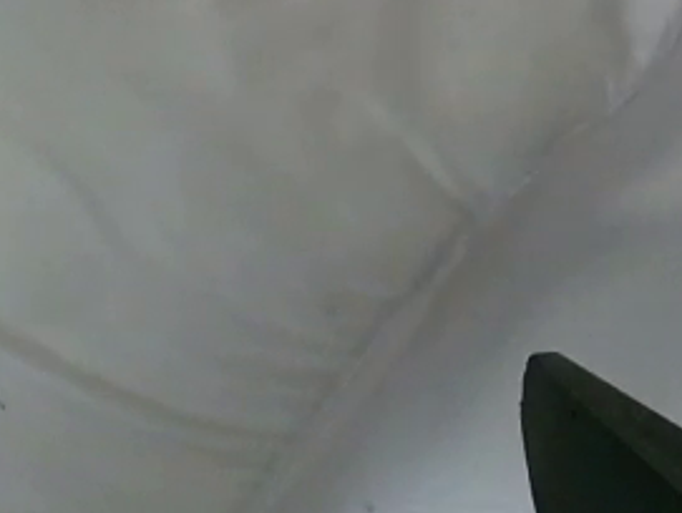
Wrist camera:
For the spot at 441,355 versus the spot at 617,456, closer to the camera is the spot at 617,456.
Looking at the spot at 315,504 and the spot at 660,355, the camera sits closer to the spot at 660,355.
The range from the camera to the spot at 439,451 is 34 cm.
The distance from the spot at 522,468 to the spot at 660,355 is 6 cm.
